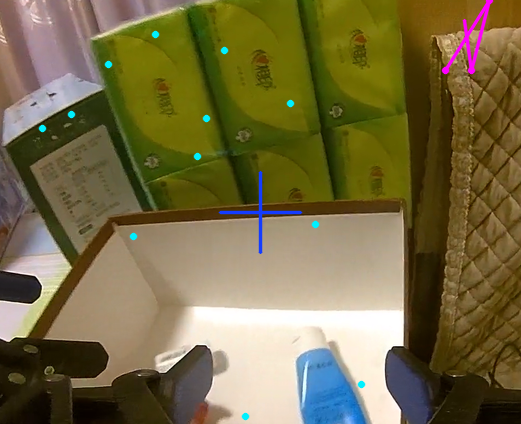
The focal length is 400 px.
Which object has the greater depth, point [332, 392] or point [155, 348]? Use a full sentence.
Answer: Of point [332, 392] and point [155, 348], the more distant from the viewpoint is point [155, 348].
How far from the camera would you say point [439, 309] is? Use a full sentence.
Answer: Point [439, 309] is at a depth of 49.6 centimeters.
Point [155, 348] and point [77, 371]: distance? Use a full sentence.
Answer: From point [155, 348] to point [77, 371] it is 20.2 centimeters.
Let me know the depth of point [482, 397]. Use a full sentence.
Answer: The estimated depth of point [482, 397] from the camera is 7.4 centimeters.
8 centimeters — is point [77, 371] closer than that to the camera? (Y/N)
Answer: N.
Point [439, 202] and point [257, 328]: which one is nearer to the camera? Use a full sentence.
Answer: Between point [439, 202] and point [257, 328], the one more in the foreground is point [257, 328].
